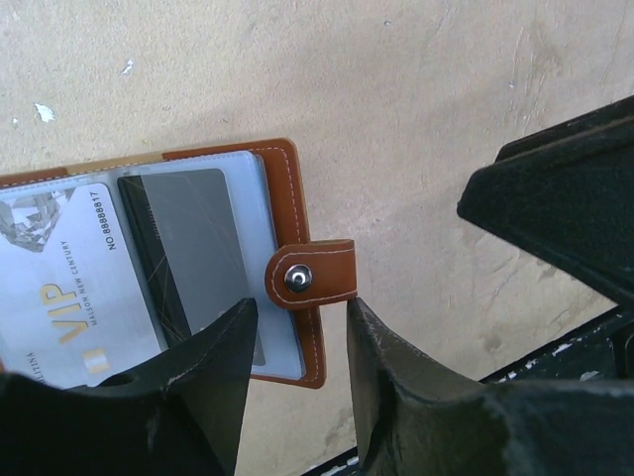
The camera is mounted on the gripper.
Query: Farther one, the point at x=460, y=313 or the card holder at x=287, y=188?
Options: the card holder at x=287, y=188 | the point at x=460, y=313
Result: the point at x=460, y=313
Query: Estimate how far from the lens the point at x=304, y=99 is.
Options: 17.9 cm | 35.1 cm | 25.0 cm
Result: 17.9 cm
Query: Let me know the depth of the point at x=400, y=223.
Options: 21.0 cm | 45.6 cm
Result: 21.0 cm
